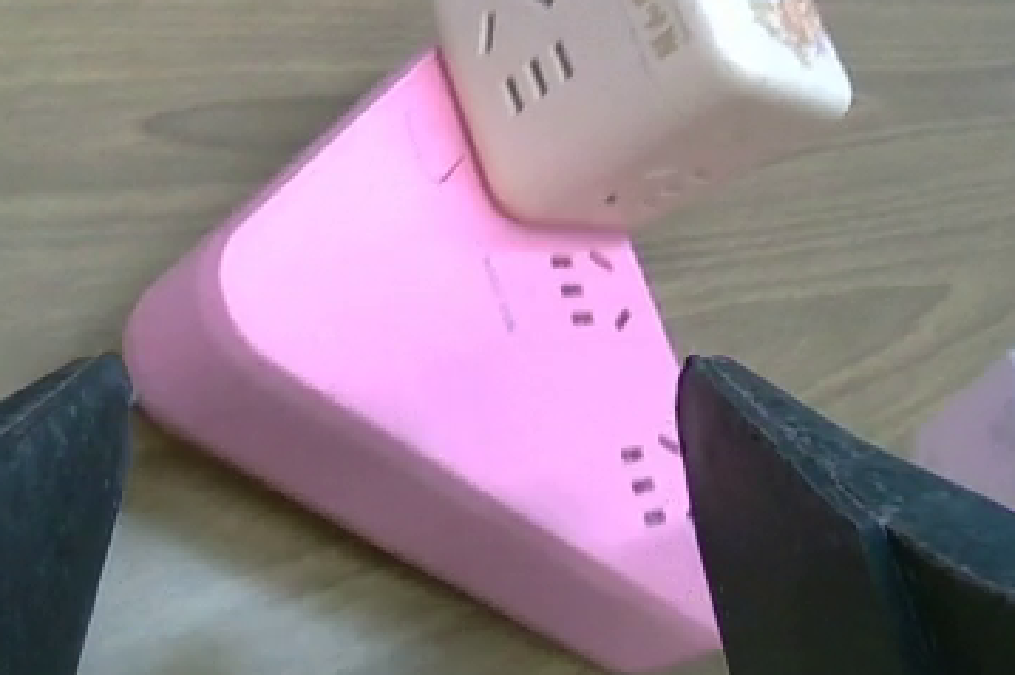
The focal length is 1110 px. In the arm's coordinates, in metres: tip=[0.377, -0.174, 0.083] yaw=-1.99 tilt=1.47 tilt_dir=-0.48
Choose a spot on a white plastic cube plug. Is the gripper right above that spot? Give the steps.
White plastic cube plug: pixel (639, 49)
Spot straight below the gripper: (216, 531)
Gap right in the image ≈ 0.040 m
Gap up in the image ≈ 0.068 m
Image right, in the arm's axes = (cos(yaw), sin(yaw)) = (cos(-1.99), sin(-1.99)) = (-0.407, -0.913)
Image up, in the arm's axes = (-sin(yaw), cos(yaw)) = (0.913, -0.407)
Move = gap right · image right + gap up · image up = 0.040 · (-0.407, -0.913) + 0.068 · (0.913, -0.407) = (0.046, -0.064) m
New position = tip + move = (0.377, -0.174) + (0.046, -0.064) = (0.423, -0.238) m
Distance to move = √(0.046² + (-0.064)²) = 0.079 m
Lined up (within 0.02 m)? 0.079 ≥ 0.02, so no
